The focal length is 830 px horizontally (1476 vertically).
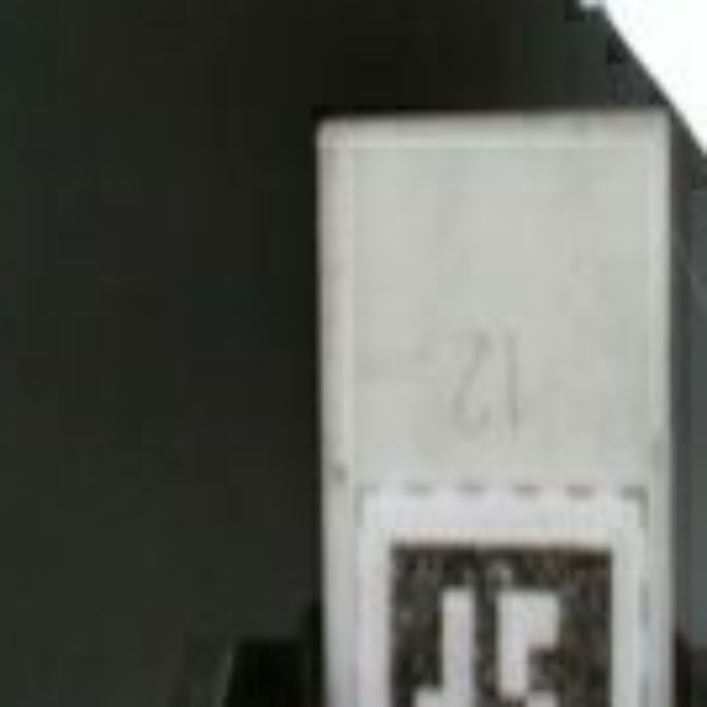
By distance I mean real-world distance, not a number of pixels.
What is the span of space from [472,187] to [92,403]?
0.256ft

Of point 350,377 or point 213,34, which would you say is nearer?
point 350,377

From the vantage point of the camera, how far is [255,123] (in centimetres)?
12.7

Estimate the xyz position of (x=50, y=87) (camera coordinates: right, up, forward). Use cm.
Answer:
(-4.4, 2.2, 12.7)

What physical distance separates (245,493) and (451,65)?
4.9 centimetres

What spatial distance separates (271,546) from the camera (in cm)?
13.6

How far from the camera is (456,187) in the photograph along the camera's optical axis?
0.074 metres

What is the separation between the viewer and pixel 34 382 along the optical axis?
13.2 centimetres

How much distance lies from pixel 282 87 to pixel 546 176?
61 millimetres

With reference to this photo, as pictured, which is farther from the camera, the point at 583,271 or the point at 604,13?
the point at 604,13

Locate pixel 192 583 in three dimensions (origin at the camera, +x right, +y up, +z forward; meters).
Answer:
(-0.025, -0.020, 0.136)

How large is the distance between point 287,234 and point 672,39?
0.204ft

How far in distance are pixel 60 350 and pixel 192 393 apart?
0.020 metres

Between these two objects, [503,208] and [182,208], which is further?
[182,208]

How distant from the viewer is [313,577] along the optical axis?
13.6 cm

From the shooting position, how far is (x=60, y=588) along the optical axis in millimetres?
137

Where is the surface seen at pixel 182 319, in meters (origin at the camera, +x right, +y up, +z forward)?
(-0.026, 0.003, 0.131)

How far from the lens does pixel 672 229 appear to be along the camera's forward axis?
128 mm

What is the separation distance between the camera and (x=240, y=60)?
12.6 cm

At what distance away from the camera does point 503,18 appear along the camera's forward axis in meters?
0.124

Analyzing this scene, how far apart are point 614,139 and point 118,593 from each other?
0.306 ft
